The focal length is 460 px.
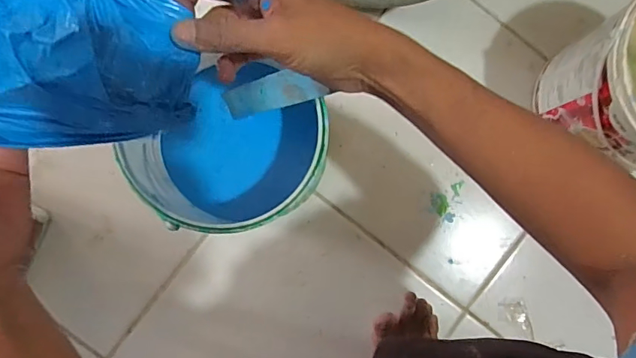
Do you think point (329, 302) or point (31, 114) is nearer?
point (31, 114)

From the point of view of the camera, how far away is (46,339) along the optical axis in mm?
307

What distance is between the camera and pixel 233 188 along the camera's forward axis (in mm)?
516

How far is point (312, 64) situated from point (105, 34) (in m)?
0.107

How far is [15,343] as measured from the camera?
0.295 m

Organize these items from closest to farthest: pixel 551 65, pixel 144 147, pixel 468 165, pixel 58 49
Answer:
pixel 58 49, pixel 468 165, pixel 144 147, pixel 551 65

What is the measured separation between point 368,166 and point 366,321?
0.635 feet

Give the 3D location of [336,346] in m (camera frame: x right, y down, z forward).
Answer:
(0.024, 0.208, 0.564)

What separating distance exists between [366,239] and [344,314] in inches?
3.81

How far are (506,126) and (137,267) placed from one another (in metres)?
0.490

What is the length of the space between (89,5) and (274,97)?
0.651 feet

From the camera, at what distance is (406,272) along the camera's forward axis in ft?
1.879

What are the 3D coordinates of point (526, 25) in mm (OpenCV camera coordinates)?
(277, -203, 592)

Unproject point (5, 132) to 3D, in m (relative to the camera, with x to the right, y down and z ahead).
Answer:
(-0.190, -0.028, 0.305)

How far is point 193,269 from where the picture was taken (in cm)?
59.3

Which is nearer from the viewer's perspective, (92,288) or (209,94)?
(209,94)

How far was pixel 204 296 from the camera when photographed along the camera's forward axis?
1.941ft

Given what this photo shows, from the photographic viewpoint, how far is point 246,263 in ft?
1.926

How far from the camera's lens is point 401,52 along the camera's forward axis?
0.910 feet

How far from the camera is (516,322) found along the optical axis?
56.9 cm

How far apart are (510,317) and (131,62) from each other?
524 millimetres

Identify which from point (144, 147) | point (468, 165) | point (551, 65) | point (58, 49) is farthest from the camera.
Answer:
point (551, 65)

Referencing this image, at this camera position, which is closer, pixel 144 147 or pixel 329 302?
pixel 144 147
